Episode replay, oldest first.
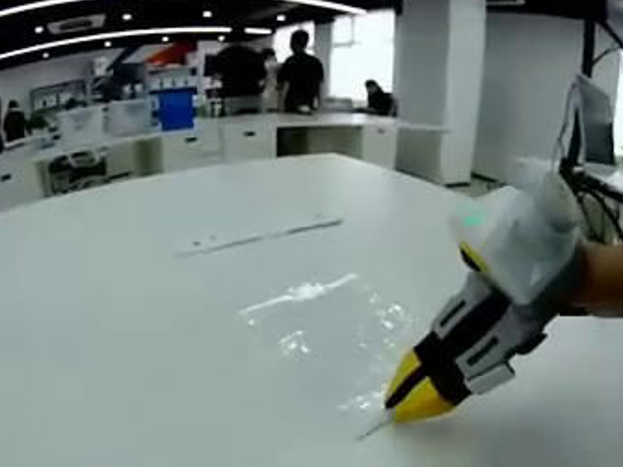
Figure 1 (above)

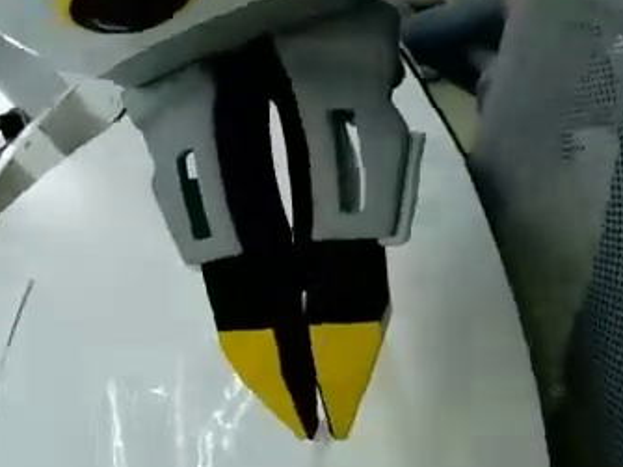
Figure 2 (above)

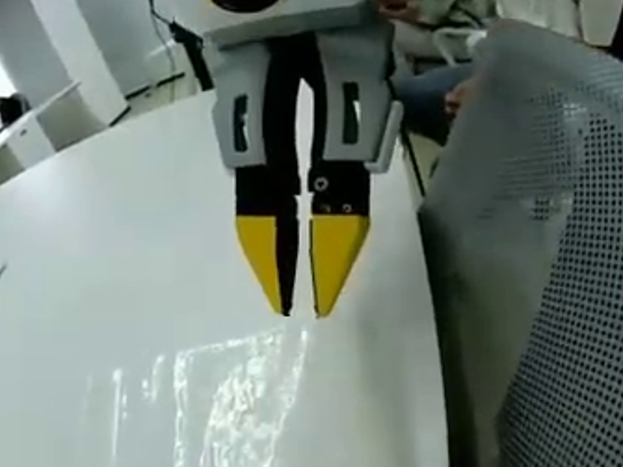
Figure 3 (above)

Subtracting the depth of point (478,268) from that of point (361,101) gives -2.7 inches.
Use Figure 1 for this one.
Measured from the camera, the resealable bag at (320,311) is 16.9 inches away.
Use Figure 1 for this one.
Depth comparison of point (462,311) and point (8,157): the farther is point (8,157).
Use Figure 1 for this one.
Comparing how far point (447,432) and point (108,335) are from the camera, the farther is point (108,335).
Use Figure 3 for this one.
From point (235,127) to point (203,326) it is 6.3 inches.
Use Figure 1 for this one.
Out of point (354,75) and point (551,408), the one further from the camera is point (354,75).
